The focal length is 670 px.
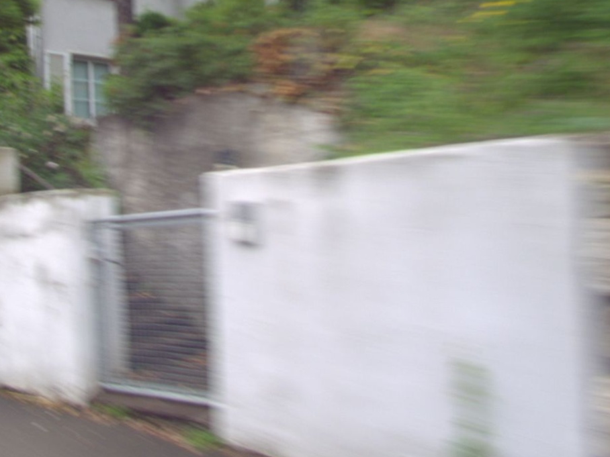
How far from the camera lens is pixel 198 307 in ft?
20.3

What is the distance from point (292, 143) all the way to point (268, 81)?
607 mm

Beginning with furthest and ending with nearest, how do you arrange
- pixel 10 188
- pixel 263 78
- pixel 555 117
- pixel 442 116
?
pixel 263 78
pixel 10 188
pixel 442 116
pixel 555 117

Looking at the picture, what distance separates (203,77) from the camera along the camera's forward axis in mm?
6727

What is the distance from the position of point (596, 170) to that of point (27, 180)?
4.55 m

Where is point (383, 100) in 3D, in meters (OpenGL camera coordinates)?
(0.51, 0.86, -4.75)

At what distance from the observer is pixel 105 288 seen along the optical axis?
4.79m

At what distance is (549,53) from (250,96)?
2.61 metres

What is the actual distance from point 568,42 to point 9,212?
4037mm

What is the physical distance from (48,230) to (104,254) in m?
0.45

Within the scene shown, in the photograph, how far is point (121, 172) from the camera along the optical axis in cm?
678

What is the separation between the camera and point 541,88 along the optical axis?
4159 millimetres

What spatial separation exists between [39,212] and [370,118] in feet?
8.08

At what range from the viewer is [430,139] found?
3.58m

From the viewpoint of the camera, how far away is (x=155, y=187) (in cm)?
651

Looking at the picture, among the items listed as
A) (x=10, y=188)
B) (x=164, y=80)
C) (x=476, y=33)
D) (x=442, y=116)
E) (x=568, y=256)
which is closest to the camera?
(x=568, y=256)

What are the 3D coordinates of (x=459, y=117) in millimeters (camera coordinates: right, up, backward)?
(842, 608, -3970)

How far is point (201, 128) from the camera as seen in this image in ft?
20.6

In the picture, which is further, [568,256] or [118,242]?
[118,242]

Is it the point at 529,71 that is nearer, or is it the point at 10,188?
the point at 529,71

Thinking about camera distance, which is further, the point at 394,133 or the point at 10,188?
the point at 10,188

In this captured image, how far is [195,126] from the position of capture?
6.30m

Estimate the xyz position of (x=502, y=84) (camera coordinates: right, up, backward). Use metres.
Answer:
(1.21, 0.88, -4.48)
